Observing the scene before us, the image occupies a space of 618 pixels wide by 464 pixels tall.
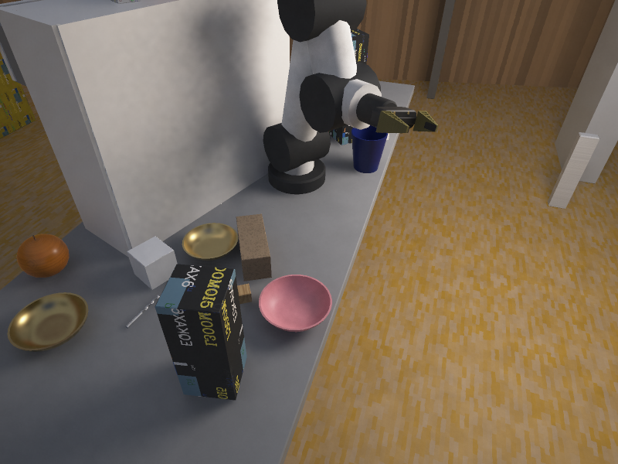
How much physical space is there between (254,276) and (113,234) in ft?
0.903

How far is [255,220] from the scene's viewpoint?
801mm

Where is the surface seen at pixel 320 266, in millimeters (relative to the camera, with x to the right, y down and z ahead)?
(21, 64, 783)

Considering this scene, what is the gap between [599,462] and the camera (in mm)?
1098

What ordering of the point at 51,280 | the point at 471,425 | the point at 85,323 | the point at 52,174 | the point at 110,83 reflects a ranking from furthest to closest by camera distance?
the point at 52,174 > the point at 471,425 > the point at 51,280 > the point at 85,323 > the point at 110,83

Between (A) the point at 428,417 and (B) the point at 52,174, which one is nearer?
(A) the point at 428,417

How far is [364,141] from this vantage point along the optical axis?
973 mm

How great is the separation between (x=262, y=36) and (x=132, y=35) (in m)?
0.290

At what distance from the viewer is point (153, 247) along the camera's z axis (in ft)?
2.407

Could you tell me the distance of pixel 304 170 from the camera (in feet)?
3.141

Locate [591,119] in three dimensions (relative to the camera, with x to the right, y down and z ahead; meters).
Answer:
(1.305, -0.520, 1.958)

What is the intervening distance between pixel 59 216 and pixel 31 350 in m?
1.466

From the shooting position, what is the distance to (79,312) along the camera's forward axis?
680 mm

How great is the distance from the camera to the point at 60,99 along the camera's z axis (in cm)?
62.5

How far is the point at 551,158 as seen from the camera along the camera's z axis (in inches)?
91.44

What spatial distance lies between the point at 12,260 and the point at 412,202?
1691 millimetres

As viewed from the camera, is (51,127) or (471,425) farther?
(471,425)

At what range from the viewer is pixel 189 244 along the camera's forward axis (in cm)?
80.7

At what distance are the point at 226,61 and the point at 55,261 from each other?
466mm

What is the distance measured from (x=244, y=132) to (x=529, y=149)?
2.057 m

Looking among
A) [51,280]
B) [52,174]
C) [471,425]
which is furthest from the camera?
[52,174]

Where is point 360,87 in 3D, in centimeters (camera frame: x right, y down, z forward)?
(8.7, -24.4, 71.5)
